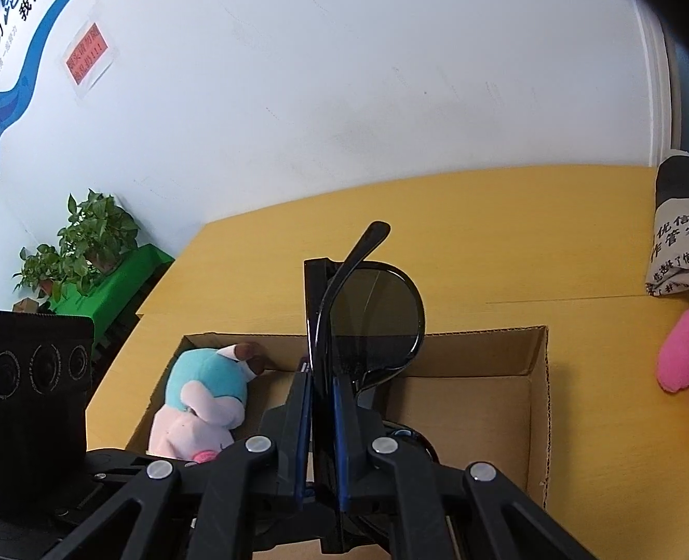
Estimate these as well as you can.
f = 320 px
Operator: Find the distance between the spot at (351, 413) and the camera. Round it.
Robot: 4 inches
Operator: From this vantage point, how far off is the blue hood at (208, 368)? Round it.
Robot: 13 inches
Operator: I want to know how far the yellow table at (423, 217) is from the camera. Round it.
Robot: 23 inches
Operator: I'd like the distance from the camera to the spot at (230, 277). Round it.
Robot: 26 inches
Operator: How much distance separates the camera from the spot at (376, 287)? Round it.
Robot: 6 inches
